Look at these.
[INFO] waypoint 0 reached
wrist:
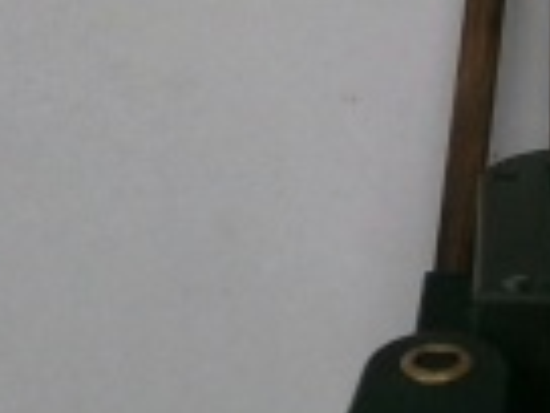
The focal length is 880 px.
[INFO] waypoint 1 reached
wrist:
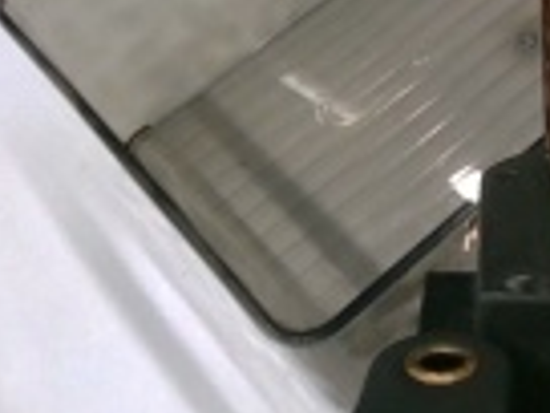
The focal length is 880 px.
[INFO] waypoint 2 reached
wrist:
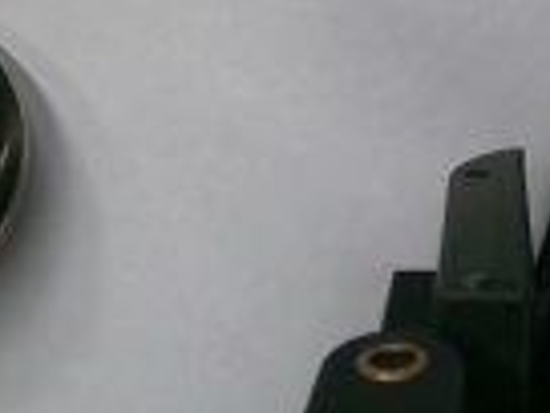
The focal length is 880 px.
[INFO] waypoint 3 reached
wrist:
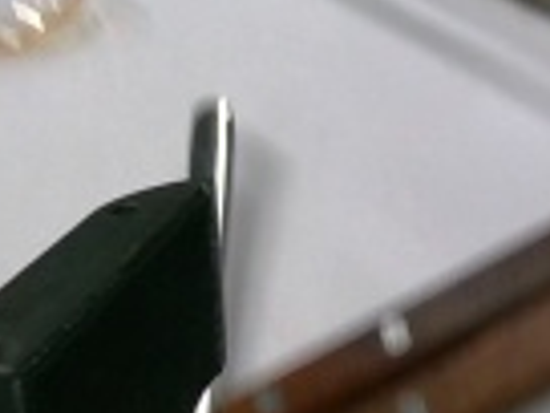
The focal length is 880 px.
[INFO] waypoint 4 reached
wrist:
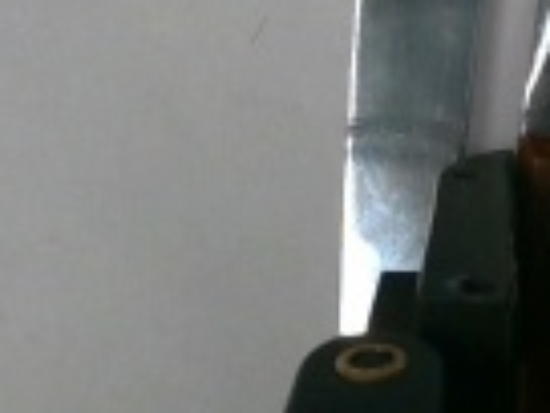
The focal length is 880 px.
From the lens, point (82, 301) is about 12.0 cm away.
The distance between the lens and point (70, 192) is 11.8 cm.
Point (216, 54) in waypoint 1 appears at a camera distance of 32.3 cm.
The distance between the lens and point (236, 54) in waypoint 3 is 26.0 cm.
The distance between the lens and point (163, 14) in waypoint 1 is 30.2 cm.
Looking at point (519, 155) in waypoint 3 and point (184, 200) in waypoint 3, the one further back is point (519, 155) in waypoint 3.
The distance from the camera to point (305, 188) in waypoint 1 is 29.2 cm.
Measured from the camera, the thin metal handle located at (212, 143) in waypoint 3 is 21.5 cm away.
